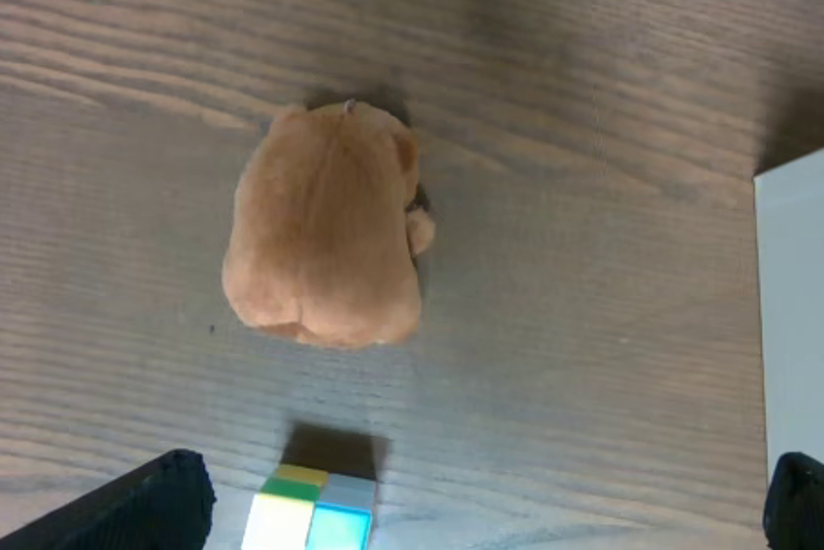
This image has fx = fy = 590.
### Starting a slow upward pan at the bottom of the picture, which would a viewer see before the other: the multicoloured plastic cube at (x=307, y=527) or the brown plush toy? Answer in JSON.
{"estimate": "the multicoloured plastic cube"}

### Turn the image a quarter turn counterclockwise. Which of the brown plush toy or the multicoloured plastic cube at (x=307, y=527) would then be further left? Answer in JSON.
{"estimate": "the brown plush toy"}

